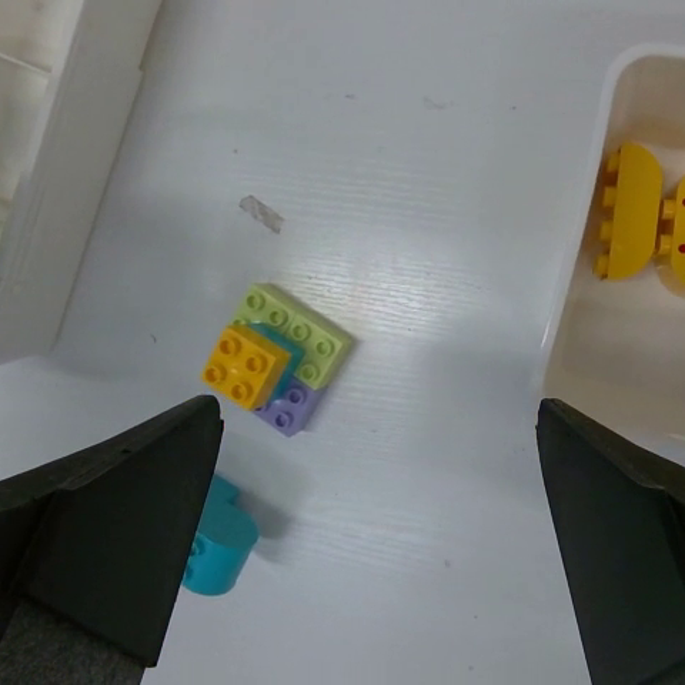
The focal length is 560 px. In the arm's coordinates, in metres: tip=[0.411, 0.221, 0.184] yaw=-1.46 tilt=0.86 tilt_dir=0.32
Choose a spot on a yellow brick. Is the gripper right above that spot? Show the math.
Yellow brick: pixel (628, 211)
Going straight down, the gripper lands at: (458, 363)
Gap right in the image ≈ 0.082 m
Gap up in the image ≈ 0.073 m
Image right, in the arm's axes = (cos(yaw), sin(yaw)) = (cos(-1.46), sin(-1.46)) = (0.111, -0.994)
Image up, in the arm's axes = (-sin(yaw), cos(yaw)) = (0.994, 0.111)
Move = gap right × image right + gap up × image up = 0.082 × (0.111, -0.994) + 0.073 × (0.994, 0.111) = (0.082, -0.073) m
Goal = tip + move = (0.411, 0.221) + (0.082, -0.073) = (0.493, 0.148) m
Distance to move = √(0.082² + (-0.073)²) = 0.110 m
Lined up (within 0.02 m)? 0.110 ≥ 0.02, so no
